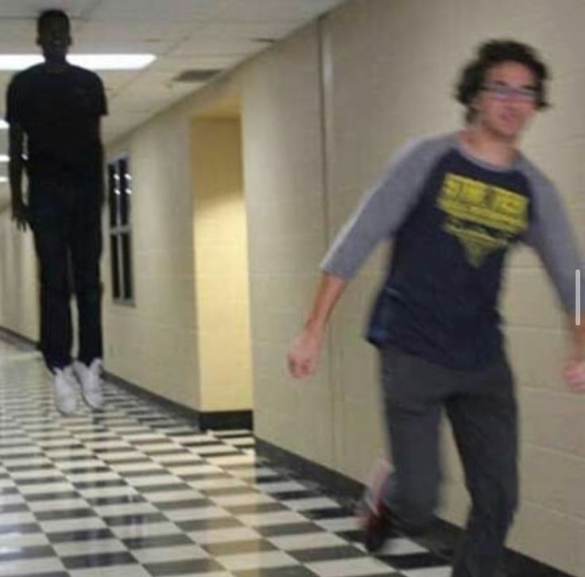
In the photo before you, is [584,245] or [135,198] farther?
[135,198]

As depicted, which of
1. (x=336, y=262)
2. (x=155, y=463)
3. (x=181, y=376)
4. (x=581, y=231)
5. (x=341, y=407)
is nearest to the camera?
(x=336, y=262)

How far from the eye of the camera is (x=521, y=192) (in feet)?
11.3

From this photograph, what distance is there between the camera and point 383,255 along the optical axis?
722 centimetres

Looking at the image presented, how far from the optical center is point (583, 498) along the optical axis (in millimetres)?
5398

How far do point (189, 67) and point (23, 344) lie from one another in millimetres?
16428

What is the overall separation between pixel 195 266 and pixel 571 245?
813cm

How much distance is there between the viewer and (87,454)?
1027cm

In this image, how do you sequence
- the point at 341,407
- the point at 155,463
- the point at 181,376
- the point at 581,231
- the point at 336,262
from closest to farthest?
the point at 336,262
the point at 581,231
the point at 341,407
the point at 155,463
the point at 181,376

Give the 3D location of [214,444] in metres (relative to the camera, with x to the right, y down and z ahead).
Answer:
(-0.57, 1.13, 10.73)

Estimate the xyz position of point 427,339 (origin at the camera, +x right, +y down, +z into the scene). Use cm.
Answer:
(31, 12, 342)

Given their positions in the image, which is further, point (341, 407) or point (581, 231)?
point (341, 407)

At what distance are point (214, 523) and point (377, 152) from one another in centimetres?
204

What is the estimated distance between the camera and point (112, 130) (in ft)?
45.5

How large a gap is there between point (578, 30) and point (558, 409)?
140cm

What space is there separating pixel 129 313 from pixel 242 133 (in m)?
4.34

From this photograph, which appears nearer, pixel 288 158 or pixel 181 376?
pixel 288 158

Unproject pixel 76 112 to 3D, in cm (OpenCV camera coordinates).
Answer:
(-58, -47, 396)

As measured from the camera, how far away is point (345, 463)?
8125 millimetres

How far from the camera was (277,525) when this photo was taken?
7.37 metres

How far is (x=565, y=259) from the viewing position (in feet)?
11.5

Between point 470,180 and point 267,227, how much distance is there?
6077mm

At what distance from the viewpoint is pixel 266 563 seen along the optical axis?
21.1 feet
